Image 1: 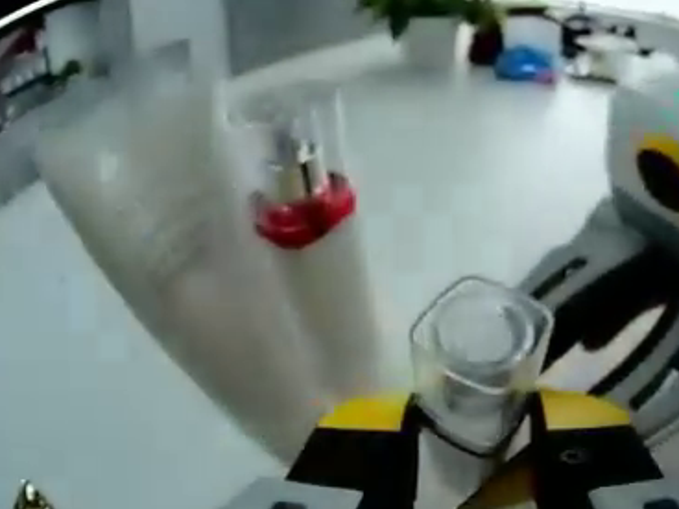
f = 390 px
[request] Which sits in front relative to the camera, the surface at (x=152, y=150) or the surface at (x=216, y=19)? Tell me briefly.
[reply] Looks like the surface at (x=152, y=150).
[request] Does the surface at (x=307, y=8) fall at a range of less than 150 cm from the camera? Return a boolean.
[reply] False
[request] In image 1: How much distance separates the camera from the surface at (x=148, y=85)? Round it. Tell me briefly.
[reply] The surface at (x=148, y=85) sits about 158 cm away.
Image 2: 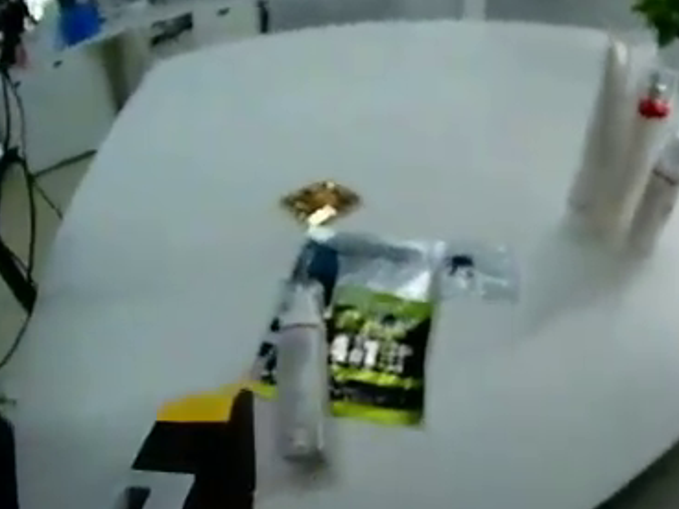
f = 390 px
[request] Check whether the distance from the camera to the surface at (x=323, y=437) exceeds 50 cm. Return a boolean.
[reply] False
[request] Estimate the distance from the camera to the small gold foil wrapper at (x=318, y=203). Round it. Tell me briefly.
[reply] I'd estimate 38 cm.
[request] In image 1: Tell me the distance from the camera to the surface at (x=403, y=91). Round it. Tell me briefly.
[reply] Estimated at 69 cm.
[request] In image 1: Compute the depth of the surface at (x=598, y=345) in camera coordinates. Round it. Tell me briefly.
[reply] It's about 14 cm away.
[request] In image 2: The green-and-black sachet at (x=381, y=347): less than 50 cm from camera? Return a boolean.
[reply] True
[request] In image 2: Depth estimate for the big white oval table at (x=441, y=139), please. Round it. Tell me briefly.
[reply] I'd estimate 45 cm.
